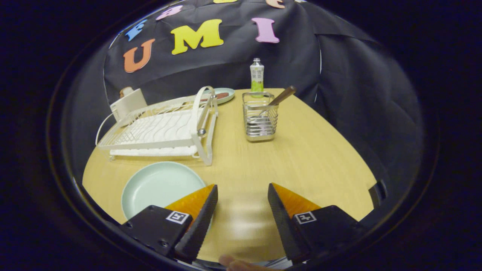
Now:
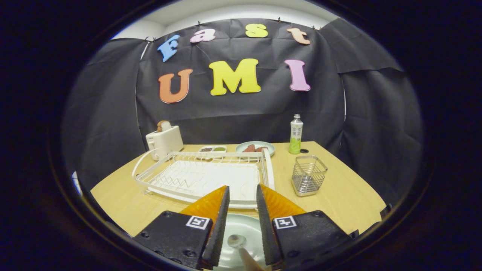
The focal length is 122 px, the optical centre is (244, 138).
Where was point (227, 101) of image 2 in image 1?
[189, 57]
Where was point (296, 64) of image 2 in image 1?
[265, 21]
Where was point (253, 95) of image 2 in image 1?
[215, 48]
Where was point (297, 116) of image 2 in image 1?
[257, 59]
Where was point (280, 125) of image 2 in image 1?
[245, 73]
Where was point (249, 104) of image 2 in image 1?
[211, 56]
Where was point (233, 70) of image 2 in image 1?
[195, 30]
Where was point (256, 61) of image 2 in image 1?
[219, 20]
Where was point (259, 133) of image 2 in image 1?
[223, 82]
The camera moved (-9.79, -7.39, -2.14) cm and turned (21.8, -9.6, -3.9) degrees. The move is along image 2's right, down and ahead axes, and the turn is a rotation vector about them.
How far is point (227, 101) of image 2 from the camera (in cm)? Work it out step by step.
Same point in image 1: (189, 57)
Lens distortion: too large to triangulate
Depth by eye ≈ 75.9 cm
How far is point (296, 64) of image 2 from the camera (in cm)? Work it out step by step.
Same point in image 1: (265, 21)
Lens distortion: too large to triangulate
Depth by eye ≈ 65.3 cm
